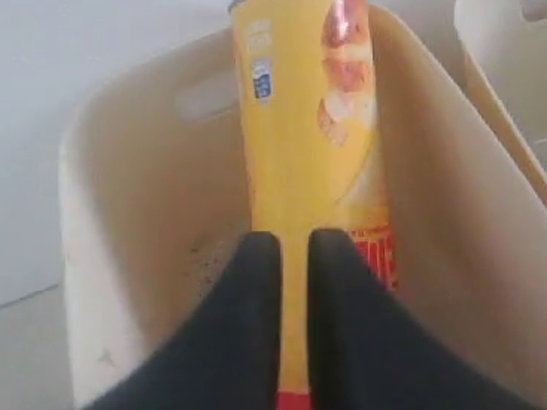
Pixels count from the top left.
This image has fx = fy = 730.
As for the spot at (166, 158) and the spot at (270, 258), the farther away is the spot at (166, 158).
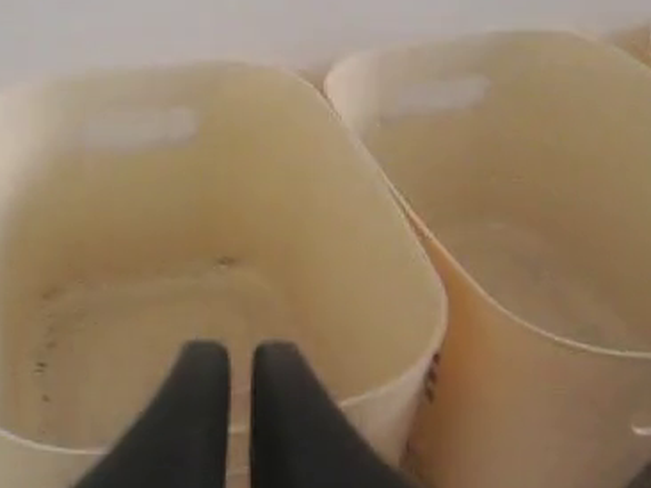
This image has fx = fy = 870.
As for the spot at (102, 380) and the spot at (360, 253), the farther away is the spot at (102, 380).
